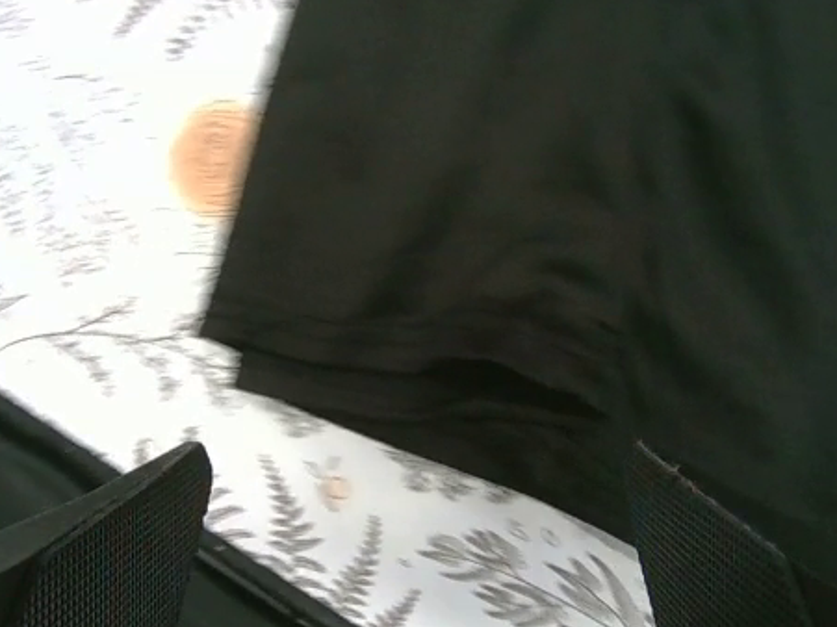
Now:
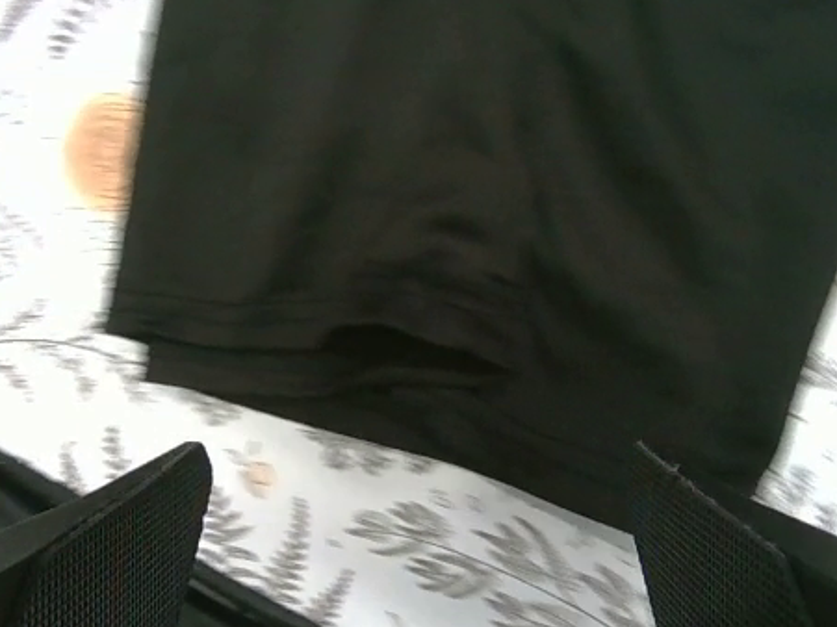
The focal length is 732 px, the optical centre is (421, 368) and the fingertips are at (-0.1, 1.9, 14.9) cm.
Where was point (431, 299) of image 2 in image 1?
[541, 341]
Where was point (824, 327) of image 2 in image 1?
out of view
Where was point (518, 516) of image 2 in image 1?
[591, 553]
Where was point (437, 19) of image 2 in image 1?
[566, 67]
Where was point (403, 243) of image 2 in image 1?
[513, 282]
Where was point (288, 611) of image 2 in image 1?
[350, 624]
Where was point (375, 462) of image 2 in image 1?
[455, 488]
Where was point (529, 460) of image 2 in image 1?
[609, 501]
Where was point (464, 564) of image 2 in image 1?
[533, 595]
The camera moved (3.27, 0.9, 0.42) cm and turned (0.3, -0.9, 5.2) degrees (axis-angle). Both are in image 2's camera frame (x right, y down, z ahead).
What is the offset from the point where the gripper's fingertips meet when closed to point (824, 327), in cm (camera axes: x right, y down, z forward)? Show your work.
In image 1: out of view, so can't triangulate
Depth ~ 20.0 cm
Right of the camera = (x - centre x) * depth / focal length = (824 - 421) * 20.0 / 732 = 11.0 cm
Down from the camera = (y - centre y) * depth / focal length = (327 - 368) * 20.0 / 732 = -1.1 cm
From the fingertips = (right, down, depth) - fingertips = (11.0, -1.1, 20.0) - (-0.1, 1.9, 14.9) = (11.1, -3.0, 5.1) cm
Would the fingertips close on that exact spot? no
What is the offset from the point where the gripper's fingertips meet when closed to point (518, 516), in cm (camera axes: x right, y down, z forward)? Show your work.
In image 1: (591, 553)
Lens distortion: small
Corrected for the turn = (591, 553) rotated by (-0.3, 0.9, -5.2) degrees = (620, 541)
Disparity in x = 620 - 518 = 102 px
Pixels from centre = 620 - 421 = 199 px
Depth = (focal length * move right - pixels from centre * move ahead) / disparity = (732 * 3.27 - 199 * 0.42) / 102 = (2393.64 - 83.58) / 102 = 2310.06 / 102 = 22.6 cm
Right of the camera = (x - centre x) * depth / focal length = (518 - 421) * 22.6 / 732 = 3.0 cm
Down from the camera = (y - centre y) * depth / focal length = (516 - 368) * 22.6 / 732 = 4.6 cm
From the fingertips = (right, down, depth) - fingertips = (3.0, 4.6, 22.6) - (-0.1, 1.9, 14.9) = (3.1, 2.7, 7.7) cm
Would the fingertips close on that exact spot? no
